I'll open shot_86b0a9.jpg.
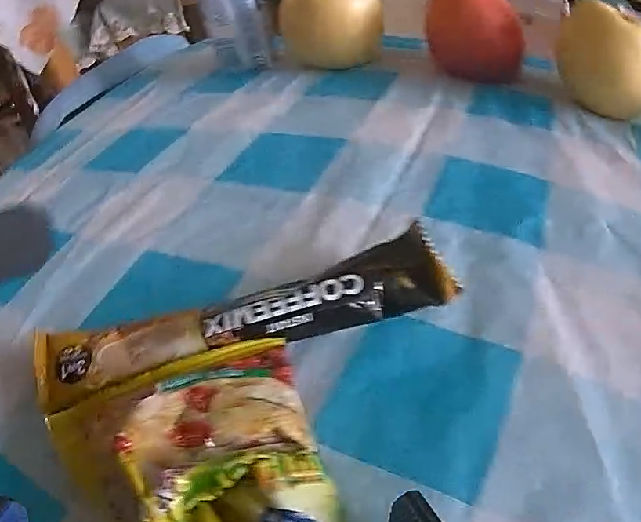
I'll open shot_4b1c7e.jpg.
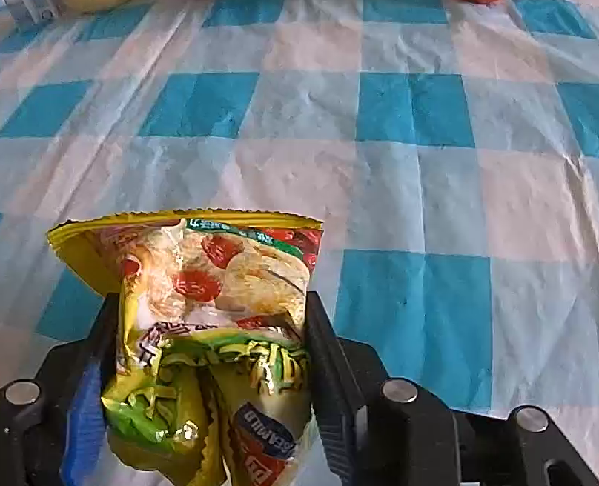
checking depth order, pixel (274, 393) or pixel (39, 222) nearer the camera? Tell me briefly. Pixel (274, 393), I think.
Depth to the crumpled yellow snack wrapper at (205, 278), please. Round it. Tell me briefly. Depth: 0.11 metres.
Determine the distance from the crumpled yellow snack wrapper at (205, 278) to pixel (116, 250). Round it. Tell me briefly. Somewhere around 0.03 metres.
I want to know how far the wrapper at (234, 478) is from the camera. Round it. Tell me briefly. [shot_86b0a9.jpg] 0.10 metres.
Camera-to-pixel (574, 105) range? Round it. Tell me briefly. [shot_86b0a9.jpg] Close to 0.29 metres.
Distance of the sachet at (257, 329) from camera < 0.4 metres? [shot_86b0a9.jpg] Yep.
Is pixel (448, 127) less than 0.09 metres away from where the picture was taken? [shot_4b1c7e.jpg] Nope.
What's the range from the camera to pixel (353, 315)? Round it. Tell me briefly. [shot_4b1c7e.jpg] Close to 0.15 metres.
